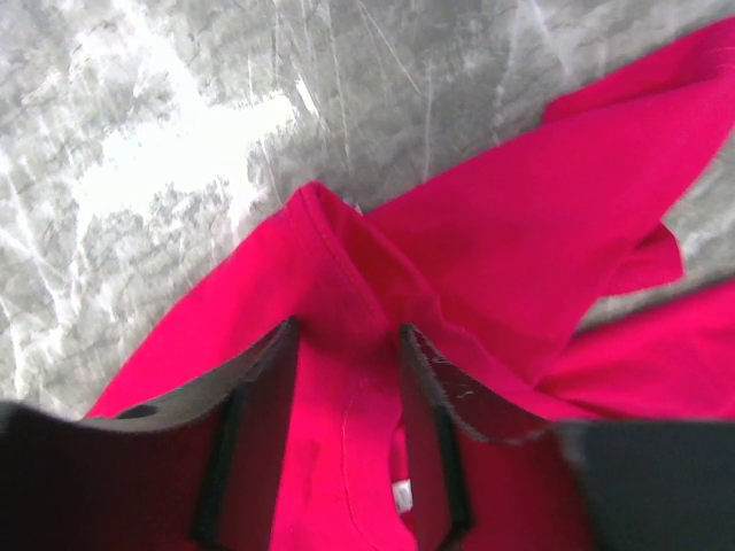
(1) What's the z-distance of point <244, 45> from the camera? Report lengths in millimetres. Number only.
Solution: 143
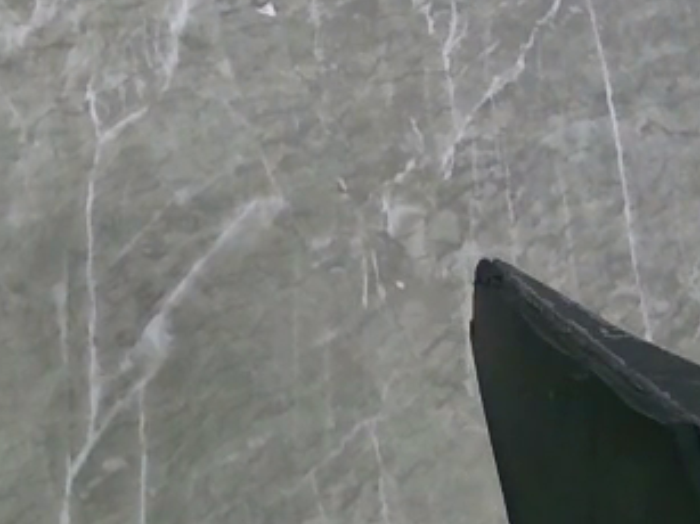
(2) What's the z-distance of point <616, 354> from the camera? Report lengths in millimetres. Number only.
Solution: 107
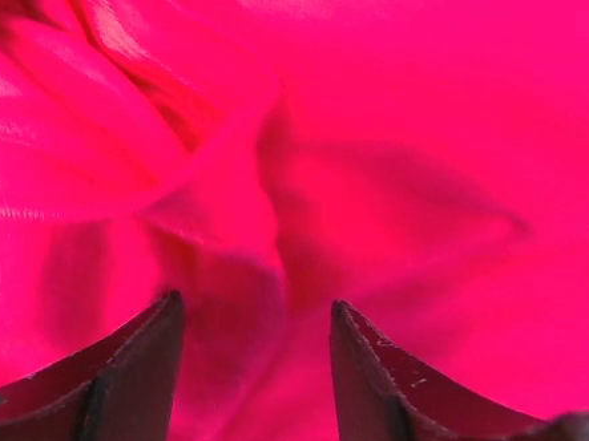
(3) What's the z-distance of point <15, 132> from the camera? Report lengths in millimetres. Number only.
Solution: 103
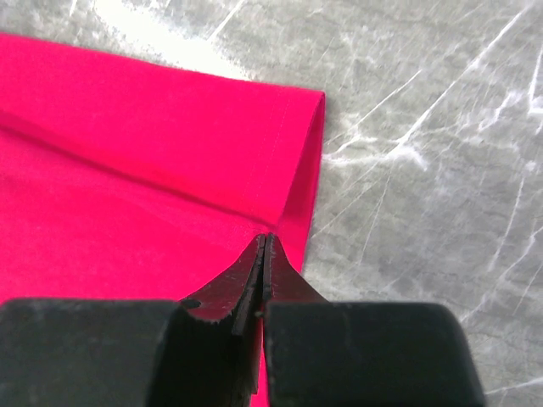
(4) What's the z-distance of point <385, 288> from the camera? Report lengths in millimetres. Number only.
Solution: 205
